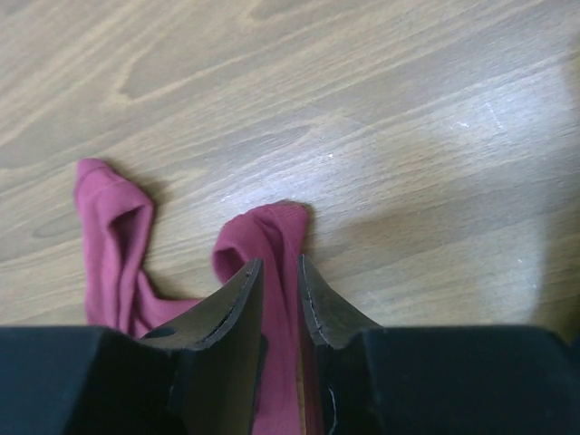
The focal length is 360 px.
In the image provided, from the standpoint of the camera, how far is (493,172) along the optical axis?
0.581 feet

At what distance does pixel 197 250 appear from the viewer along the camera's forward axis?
0.811 ft

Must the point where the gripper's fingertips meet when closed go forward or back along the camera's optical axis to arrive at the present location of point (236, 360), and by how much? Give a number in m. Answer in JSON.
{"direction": "back", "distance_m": 0.053}

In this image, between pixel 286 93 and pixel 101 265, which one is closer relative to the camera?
pixel 286 93

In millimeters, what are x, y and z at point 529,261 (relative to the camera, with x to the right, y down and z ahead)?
(120, 21, 178)

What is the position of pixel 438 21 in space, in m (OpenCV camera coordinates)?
(0.072, -0.098, 0.175)

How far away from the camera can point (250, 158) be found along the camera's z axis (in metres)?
0.22

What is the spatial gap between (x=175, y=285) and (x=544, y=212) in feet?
0.76

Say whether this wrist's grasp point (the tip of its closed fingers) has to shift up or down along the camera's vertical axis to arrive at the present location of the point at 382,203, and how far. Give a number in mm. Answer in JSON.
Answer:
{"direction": "up", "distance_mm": 28}

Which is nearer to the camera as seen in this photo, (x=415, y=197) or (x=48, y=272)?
(x=415, y=197)

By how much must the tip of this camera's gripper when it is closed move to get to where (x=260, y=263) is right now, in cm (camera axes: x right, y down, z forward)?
(-0.7, -0.2, -0.6)

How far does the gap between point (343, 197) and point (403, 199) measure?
0.110 ft

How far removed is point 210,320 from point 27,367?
0.05m

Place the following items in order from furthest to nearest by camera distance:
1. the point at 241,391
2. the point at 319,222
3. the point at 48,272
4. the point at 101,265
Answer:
the point at 48,272, the point at 101,265, the point at 319,222, the point at 241,391

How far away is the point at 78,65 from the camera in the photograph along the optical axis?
0.26 meters

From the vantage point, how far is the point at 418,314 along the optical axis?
0.662 ft

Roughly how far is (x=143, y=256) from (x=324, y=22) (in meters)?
0.20

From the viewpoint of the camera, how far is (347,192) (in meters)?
0.20

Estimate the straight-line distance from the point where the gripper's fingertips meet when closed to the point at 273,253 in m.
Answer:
0.06

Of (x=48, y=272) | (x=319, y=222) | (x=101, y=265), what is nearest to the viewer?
(x=319, y=222)

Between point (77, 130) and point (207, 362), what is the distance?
264 millimetres

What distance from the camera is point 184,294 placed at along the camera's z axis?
258mm

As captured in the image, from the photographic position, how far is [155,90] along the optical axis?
0.24 metres

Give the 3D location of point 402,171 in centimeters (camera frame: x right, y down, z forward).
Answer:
(6.0, -2.6, 19.2)

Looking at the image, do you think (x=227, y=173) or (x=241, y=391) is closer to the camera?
(x=241, y=391)

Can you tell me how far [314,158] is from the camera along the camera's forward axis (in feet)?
0.68

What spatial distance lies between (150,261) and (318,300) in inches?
7.90
